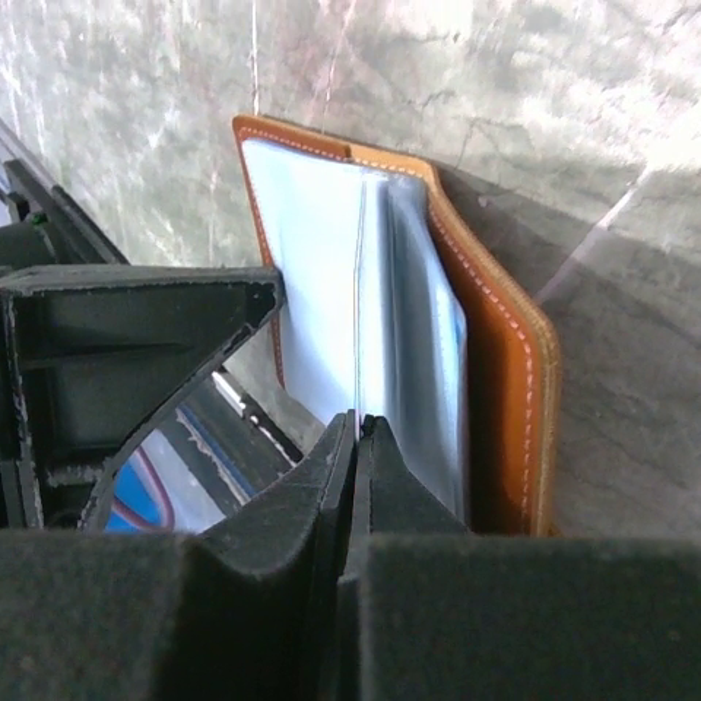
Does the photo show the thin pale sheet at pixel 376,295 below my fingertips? No
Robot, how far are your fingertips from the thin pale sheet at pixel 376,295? Approximately 3.2 centimetres
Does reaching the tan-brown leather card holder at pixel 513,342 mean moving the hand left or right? Right
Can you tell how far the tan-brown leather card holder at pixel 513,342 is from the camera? Approximately 13.1 centimetres
